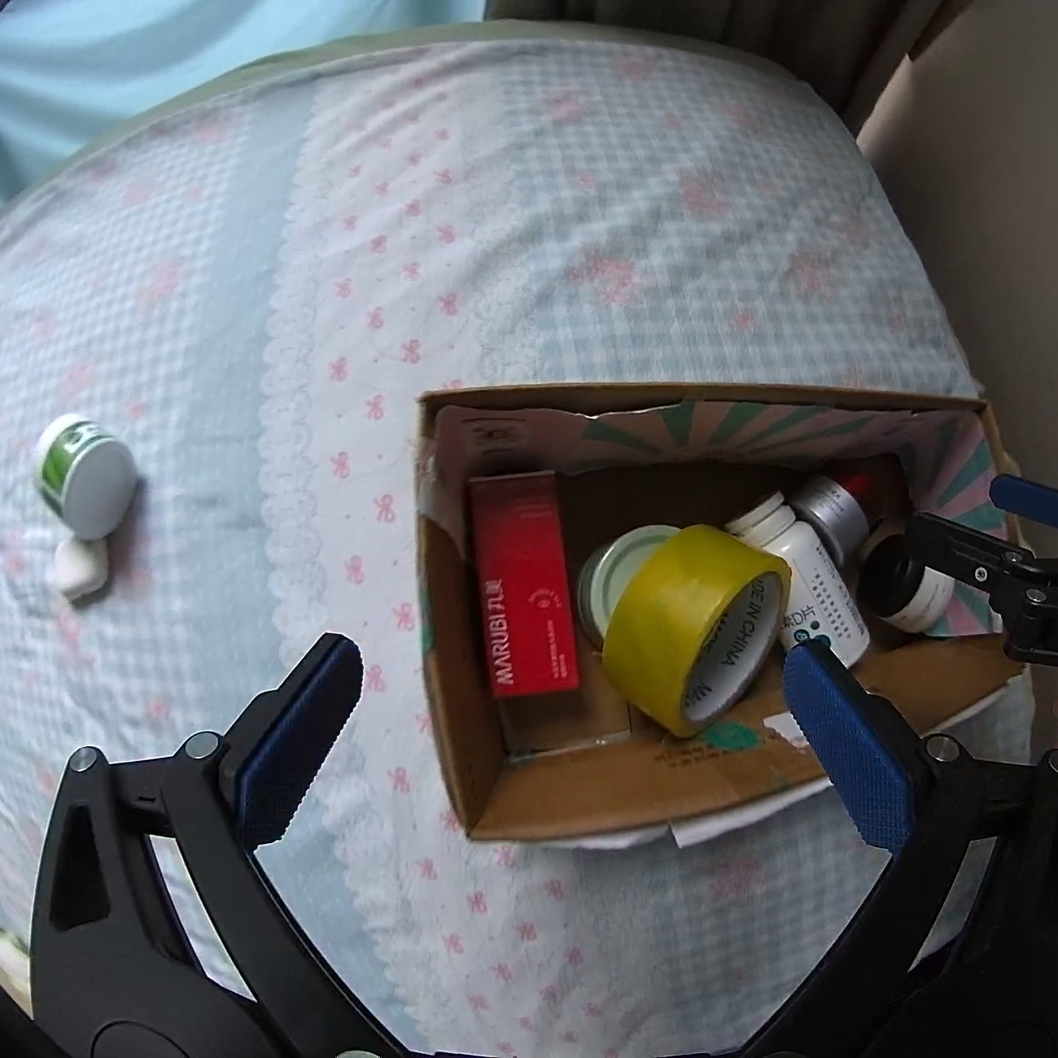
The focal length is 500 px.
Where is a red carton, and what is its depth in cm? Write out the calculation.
Pixel: (513, 512)
Opposite edges: (511, 475), (535, 694)
Size in the image = √((535 − 511)² + (694 − 475)²) = 220 px
Real size ≈ 10.3 cm
Depth = focal length × real size ÷ size in the image = 500 × 10.3 ÷ 220 = 23.4 cm
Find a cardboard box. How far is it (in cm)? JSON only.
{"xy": [576, 762], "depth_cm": 21.9}
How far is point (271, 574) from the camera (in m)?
0.250
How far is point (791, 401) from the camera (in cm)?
20.7
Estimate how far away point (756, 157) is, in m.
0.362
